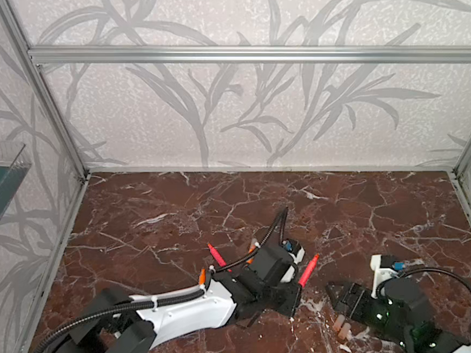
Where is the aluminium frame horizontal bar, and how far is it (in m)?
(37, 54), 0.954 m
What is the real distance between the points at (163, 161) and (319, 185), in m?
0.495
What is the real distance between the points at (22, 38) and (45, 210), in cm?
43.8
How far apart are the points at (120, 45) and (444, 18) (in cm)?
76.9
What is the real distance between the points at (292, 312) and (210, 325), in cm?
22.3
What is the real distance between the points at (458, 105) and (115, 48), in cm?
92.1
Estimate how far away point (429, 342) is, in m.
0.650
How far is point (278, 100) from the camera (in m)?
1.100
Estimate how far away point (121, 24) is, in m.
0.926
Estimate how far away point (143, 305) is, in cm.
51.1
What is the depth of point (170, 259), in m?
1.033
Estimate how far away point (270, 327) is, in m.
0.923
